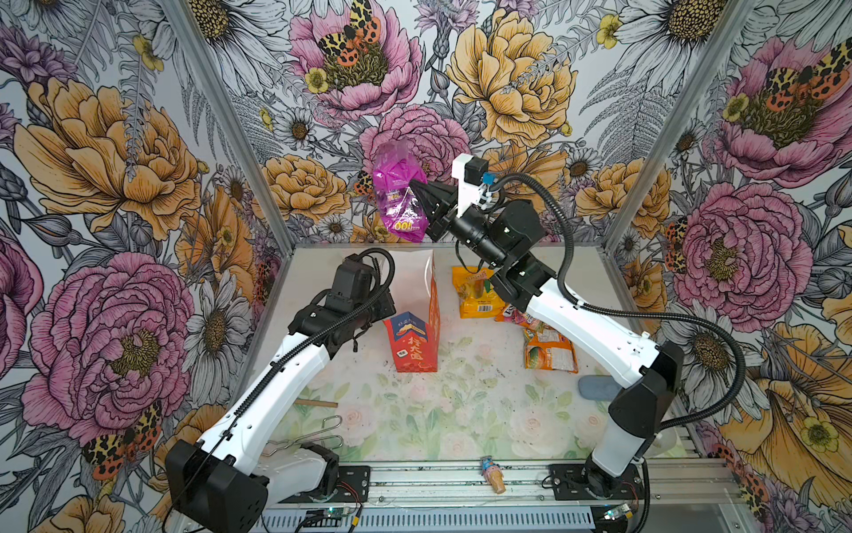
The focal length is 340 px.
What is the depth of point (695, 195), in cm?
87.6
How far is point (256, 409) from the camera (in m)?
0.431
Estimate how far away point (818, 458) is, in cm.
59.9
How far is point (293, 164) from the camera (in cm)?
102.6
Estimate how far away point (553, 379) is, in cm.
91.8
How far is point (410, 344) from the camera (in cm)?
82.6
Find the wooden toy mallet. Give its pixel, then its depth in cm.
(299, 401), 87.4 cm
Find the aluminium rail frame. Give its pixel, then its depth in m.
(510, 497), 0.748 m
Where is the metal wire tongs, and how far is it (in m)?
(298, 440), 0.814 m
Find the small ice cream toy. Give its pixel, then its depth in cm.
(493, 474), 74.4 cm
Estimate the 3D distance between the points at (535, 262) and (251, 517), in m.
0.533
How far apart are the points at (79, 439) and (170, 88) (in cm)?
70.6
